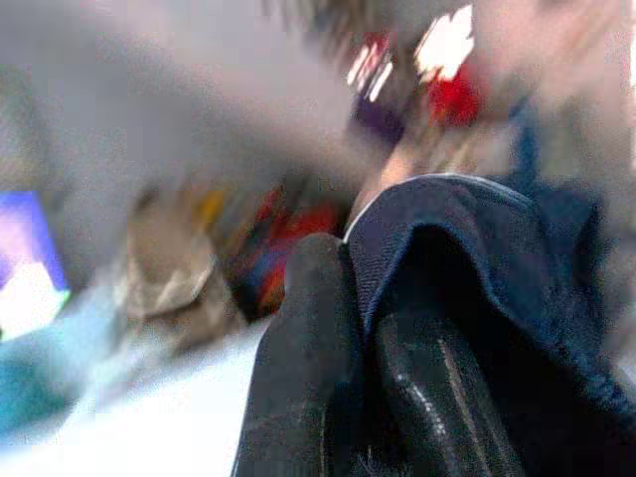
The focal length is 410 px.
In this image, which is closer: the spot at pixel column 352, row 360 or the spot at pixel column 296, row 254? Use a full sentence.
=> When the spot at pixel column 352, row 360 and the spot at pixel column 296, row 254 are compared by distance to the camera, the closer is the spot at pixel column 352, row 360.
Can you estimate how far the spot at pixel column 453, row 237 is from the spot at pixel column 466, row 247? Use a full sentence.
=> A straight line from the spot at pixel column 466, row 247 to the spot at pixel column 453, row 237 would be 0.003 m long.
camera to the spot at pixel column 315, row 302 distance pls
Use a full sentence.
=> In this image, the depth of the spot at pixel column 315, row 302 is roughly 0.065 m.
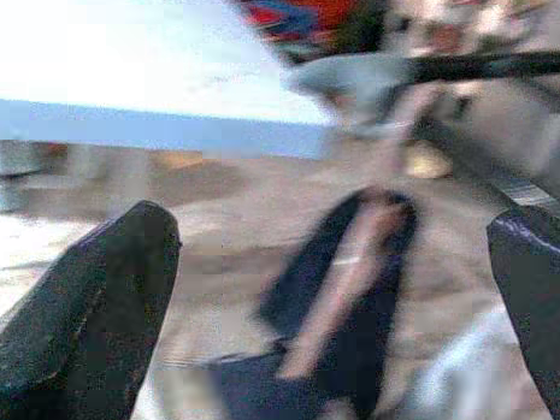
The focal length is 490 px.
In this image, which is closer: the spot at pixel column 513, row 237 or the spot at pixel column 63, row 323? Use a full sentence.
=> When the spot at pixel column 513, row 237 and the spot at pixel column 63, row 323 are compared by distance to the camera, the closer is the spot at pixel column 63, row 323.
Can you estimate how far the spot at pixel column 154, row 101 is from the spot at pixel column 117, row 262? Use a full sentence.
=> A straight line from the spot at pixel column 117, row 262 to the spot at pixel column 154, row 101 would be 0.418 m long.
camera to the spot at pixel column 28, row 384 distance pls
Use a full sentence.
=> In this image, the depth of the spot at pixel column 28, row 384 is roughly 0.058 m.
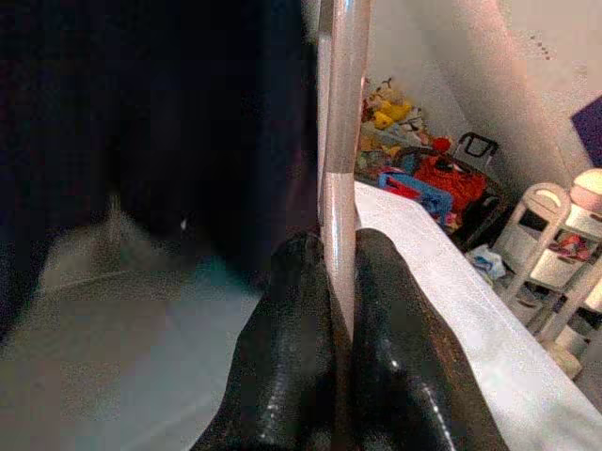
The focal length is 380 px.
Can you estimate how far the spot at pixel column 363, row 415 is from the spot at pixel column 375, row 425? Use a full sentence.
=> A straight line from the spot at pixel column 375, row 425 to the spot at pixel column 363, row 415 would be 0.003 m long.
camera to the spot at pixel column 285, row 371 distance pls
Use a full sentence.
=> In this image, the depth of the spot at pixel column 285, row 371 is roughly 0.056 m.
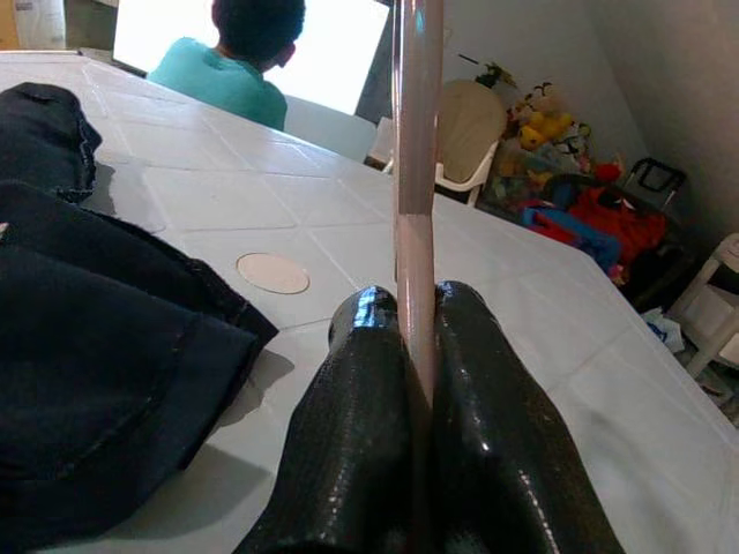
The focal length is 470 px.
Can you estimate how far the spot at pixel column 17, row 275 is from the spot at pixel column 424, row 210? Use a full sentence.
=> A straight line from the spot at pixel column 424, row 210 to the spot at pixel column 17, row 275 would be 0.134 m long.
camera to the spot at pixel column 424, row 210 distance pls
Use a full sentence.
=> In this image, the depth of the spot at pixel column 424, row 210 is roughly 0.091 m.
